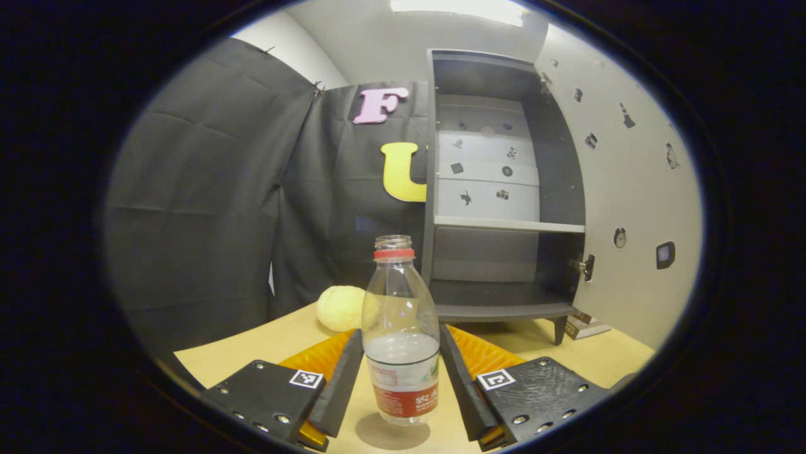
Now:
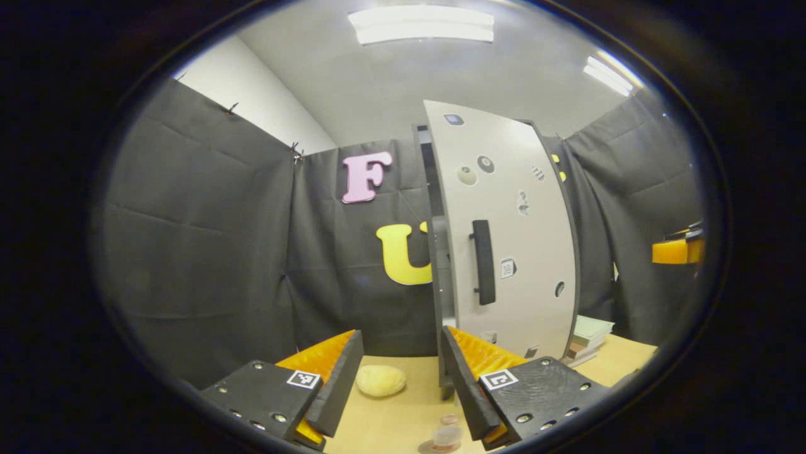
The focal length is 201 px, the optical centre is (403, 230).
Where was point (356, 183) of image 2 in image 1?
[370, 108]
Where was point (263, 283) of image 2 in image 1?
[256, 188]
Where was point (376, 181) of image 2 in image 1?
[390, 108]
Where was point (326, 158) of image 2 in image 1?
[345, 91]
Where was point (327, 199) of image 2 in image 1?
[339, 120]
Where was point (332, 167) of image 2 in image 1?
[349, 97]
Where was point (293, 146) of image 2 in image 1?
[316, 84]
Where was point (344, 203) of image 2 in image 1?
[355, 123]
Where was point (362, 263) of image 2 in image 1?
[360, 175]
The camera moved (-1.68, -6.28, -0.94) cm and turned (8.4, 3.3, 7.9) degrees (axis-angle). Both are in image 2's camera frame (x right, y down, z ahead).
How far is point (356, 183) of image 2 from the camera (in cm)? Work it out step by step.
Match in image 1: (370, 108)
Lens distortion: too large to triangulate
Estimated depth ≈ 22.3 cm
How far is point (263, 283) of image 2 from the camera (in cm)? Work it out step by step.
Match in image 1: (256, 188)
Lens distortion: too large to triangulate
Estimated depth ≈ 15.8 cm
